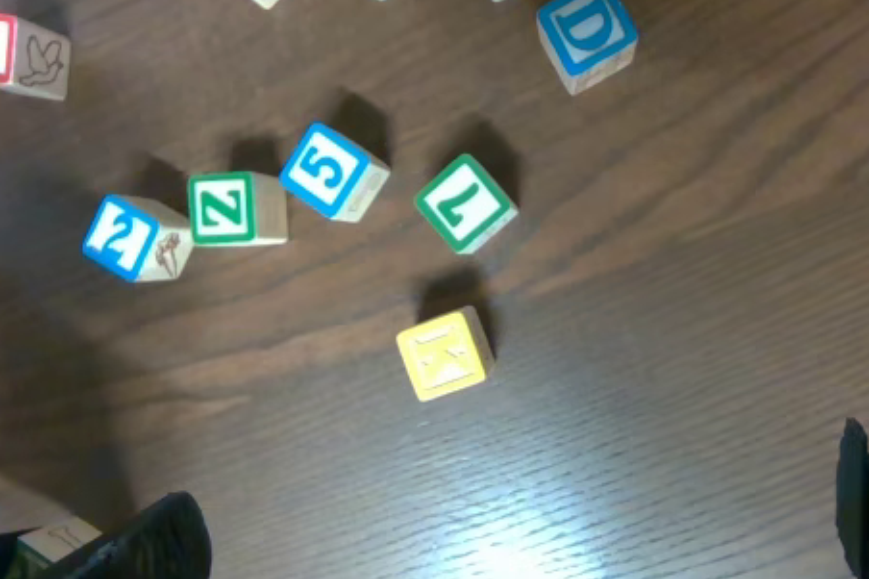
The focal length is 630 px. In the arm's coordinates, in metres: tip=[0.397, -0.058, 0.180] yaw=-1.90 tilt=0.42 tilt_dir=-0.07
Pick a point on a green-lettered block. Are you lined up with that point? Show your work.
Green-lettered block: pixel (464, 204)
Going straight down, the gripper lands at: (553, 367)
Error right in the picture ≈ -0.034 m
Error up in the picture ≈ 0.070 m
Picture right, in the arm's axes = (cos(yaw), sin(yaw)) = (cos(-1.90), sin(-1.90)) = (-0.323, -0.946)
Picture up, in the arm's axes = (-sin(yaw), cos(yaw)) = (0.946, -0.323)
Move = error right * picture right + error up * picture up = -0.034 * (-0.323, -0.946) + 0.070 * (0.946, -0.323) = (0.077, 0.010) m
Target = tip + move = (0.397, -0.058) + (0.077, 0.010) = (0.474, -0.048) m
Distance to move = sqrt(0.077^2 + 0.010^2) = 0.078 m
Lined up (within 0.02 m)? 0.078 >= 0.02, so no
